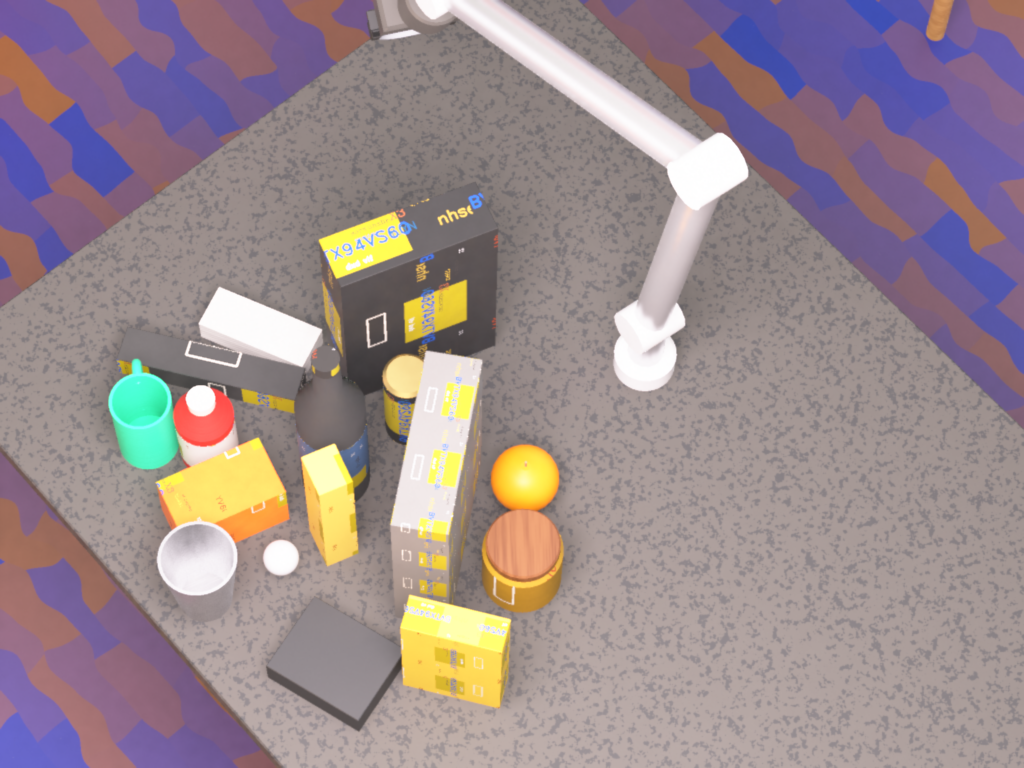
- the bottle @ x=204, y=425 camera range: 3.19 meters
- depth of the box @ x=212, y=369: 3.30 meters
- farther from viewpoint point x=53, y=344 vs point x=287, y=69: Point x=287, y=69
